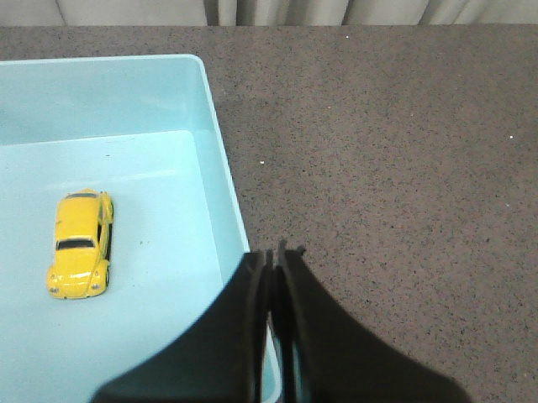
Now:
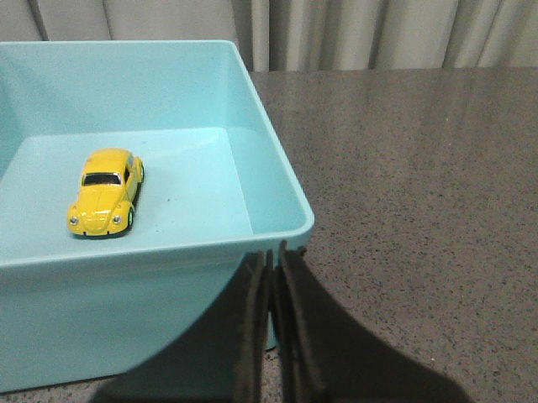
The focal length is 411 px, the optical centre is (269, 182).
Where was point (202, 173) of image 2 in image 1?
[171, 202]
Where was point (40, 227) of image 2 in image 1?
[19, 284]
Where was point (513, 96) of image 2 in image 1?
[479, 77]
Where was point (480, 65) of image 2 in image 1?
[457, 21]
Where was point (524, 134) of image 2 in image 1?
[479, 137]
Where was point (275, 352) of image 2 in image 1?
out of view
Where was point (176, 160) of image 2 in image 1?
[143, 183]
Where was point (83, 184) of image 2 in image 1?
[58, 248]
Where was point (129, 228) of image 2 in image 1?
[107, 286]
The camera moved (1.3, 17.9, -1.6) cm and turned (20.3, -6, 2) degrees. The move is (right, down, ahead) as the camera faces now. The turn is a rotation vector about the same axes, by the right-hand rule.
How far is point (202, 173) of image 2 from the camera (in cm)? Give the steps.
Same point in image 1: (171, 202)
Lens distortion: small
Without the rotation = (171, 202) rotated by (-20.3, 6, -2) degrees = (213, 358)
Parallax in y = 358 - 173 = 185 px
Pixels from centre = 358 - 182 = 176 px
Depth = (focal length * move down - pixels from centre * move ahead) / parallax = (411 * 17.9 - 176 * (-1.6)) / 185 = (7356.9 - (-281.6)) / 185 = 7638.5 / 185 = 41.3 cm
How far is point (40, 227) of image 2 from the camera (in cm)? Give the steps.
Same point in image 1: (19, 284)
Lens distortion: small
Without the rotation = (19, 284) rotated by (-20.3, 6, -2) degrees = (45, 459)
Parallax in y = 459 - 227 = 232 px
Pixels from centre = 459 - 182 = 277 px
Depth = (focal length * move down - pixels from centre * move ahead) / parallax = (411 * 17.9 - 277 * (-1.6)) / 232 = (7356.9 - (-443.2)) / 232 = 7800.1 / 232 = 33.6 cm
